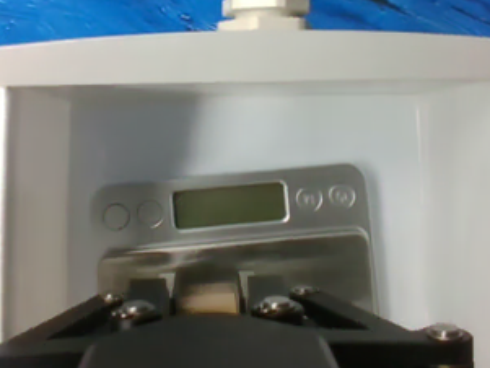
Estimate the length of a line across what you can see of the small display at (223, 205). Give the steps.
Real size: about 4.1 cm
Edges: (175, 210), (284, 200)
Size in the image = sqrt((284 - 175)^2 + (210 - 200)^2) = 109 px
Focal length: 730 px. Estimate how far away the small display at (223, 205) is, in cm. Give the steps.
Distance = focal length * real size / size in the image = 730 * 4.1 / 109 = 27.5 cm
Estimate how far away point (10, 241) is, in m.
0.208
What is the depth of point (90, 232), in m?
0.277
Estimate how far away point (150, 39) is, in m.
0.208
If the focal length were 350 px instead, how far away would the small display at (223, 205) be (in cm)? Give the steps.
Distance = focal length * real size / size in the image = 350 * 4.1 / 109 = 13.2 cm
